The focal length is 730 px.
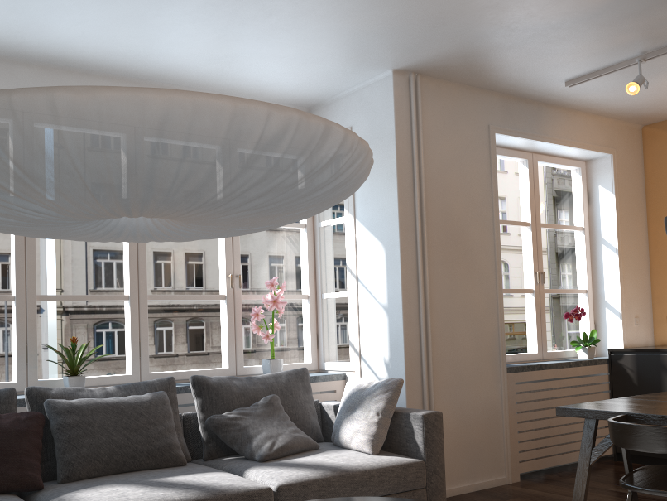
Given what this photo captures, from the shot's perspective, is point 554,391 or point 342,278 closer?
point 554,391

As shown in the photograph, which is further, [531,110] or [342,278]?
[342,278]

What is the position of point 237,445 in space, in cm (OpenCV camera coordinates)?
(-52, 106, 390)

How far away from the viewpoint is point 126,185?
1752 mm

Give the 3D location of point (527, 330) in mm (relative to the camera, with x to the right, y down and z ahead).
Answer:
(7247, 3010, 27463)

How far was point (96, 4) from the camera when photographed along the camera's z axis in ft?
12.2

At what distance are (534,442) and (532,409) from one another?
238 mm

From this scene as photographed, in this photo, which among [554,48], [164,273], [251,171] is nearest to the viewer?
[251,171]

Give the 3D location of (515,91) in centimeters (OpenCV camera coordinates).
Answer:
(131, -114, 540)

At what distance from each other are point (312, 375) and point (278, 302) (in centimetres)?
57

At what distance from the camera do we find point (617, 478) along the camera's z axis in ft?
16.9

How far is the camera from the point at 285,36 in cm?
422

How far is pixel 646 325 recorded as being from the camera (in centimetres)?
628

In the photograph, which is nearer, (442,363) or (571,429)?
(442,363)

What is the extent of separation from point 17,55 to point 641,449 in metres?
3.93

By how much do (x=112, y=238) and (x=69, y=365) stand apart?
1.99 metres

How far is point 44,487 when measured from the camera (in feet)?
10.9

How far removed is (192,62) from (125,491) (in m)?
2.62

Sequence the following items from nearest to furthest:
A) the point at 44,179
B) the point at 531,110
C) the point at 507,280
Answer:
the point at 44,179, the point at 531,110, the point at 507,280

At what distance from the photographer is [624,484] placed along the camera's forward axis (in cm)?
324

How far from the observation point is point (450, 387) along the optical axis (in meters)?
4.85

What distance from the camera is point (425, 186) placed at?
16.1ft

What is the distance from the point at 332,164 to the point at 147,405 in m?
2.32
